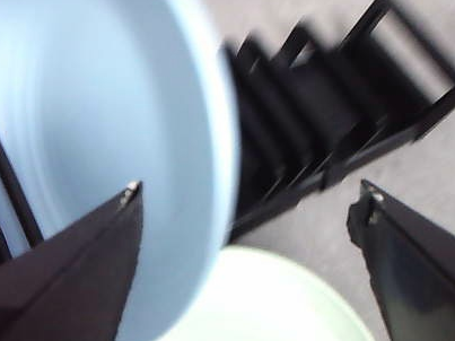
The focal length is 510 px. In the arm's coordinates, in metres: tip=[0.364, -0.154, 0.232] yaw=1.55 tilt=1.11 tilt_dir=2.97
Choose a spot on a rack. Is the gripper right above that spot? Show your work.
Rack: pixel (356, 96)
Spot straight below the gripper: (176, 328)
Offset right in the image ≈ 0.124 m
Offset up in the image ≈ 0.187 m
Image right, in the arm's axes = (cos(yaw), sin(yaw)) = (cos(1.55), sin(1.55)) = (0.021, 1.000)
Image up, in the arm's axes = (-sin(yaw), cos(yaw)) = (-1.000, 0.021)
Move = offset right × image right + offset up × image up = 0.124 × (0.021, 1.000) + 0.187 × (-1.000, 0.021) = (-0.184, 0.128) m
Goal = tip + move = (0.364, -0.154) + (-0.184, 0.128) = (0.180, -0.026) m
Length of the move = √((-0.184)² + 0.128²) = 0.224 m
Lined up (within 0.02 m)? 0.224 ≥ 0.02, so no
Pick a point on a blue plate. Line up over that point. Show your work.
Blue plate: pixel (97, 107)
Spot straight below the gripper: (176, 328)
Offset right in the image ≈ -0.053 m
Offset up in the image ≈ 0.114 m
Image right, in the arm's axes = (cos(yaw), sin(yaw)) = (cos(1.55), sin(1.55)) = (0.021, 1.000)
Image up, in the arm's axes = (-sin(yaw), cos(yaw)) = (-1.000, 0.021)
Move = offset right × image right + offset up × image up = -0.053 × (0.021, 1.000) + 0.114 × (-1.000, 0.021) = (-0.115, -0.051) m
Goal = tip + move = (0.364, -0.154) + (-0.115, -0.051) = (0.249, -0.205) m
Length of the move = √((-0.115)² + (-0.051)²) = 0.126 m
Lined up to begin with (within 0.02 m)? 0.126 ≥ 0.02, so no
